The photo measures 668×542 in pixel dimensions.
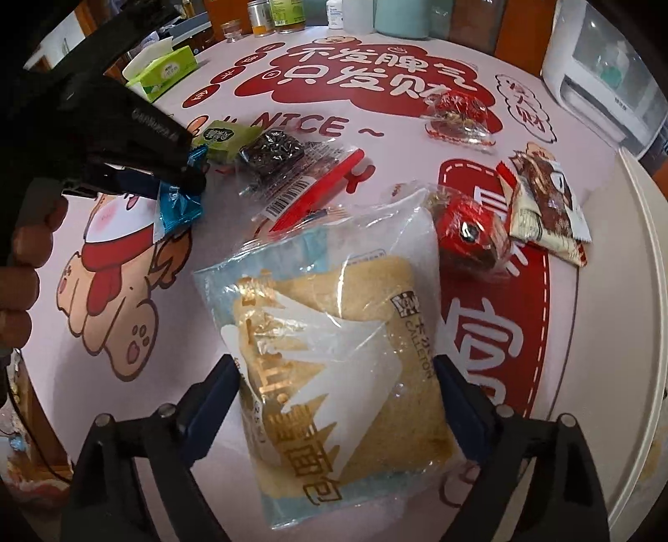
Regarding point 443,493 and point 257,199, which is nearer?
point 443,493

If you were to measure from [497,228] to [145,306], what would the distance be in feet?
0.755

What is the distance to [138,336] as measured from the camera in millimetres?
138

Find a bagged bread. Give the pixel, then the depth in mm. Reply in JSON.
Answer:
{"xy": [334, 355], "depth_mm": 92}

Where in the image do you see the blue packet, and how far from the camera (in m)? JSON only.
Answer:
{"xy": [180, 204], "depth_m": 0.150}

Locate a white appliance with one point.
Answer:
[601, 75]

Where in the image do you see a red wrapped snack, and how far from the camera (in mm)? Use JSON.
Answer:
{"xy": [471, 233], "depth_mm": 113}

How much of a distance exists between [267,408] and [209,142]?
0.209m

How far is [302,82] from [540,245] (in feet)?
0.971

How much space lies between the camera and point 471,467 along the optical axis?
100mm

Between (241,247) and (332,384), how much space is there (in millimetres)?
106

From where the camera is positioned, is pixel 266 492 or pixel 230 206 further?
pixel 230 206

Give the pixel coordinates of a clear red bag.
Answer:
(457,114)

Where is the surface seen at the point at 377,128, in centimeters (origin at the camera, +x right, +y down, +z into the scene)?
(3.7, -13.6, 18.6)

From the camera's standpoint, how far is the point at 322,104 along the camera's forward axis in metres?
0.205

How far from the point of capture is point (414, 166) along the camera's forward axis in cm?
16.8

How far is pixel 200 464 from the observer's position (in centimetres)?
10.9

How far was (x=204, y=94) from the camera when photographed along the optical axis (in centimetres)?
24.9

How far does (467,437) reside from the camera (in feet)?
0.229

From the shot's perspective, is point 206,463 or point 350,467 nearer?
point 350,467

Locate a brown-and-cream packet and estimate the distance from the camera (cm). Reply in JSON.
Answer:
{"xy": [547, 204], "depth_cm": 12.5}

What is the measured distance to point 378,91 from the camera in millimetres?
212

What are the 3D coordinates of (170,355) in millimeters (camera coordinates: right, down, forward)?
(-103, 43, 133)
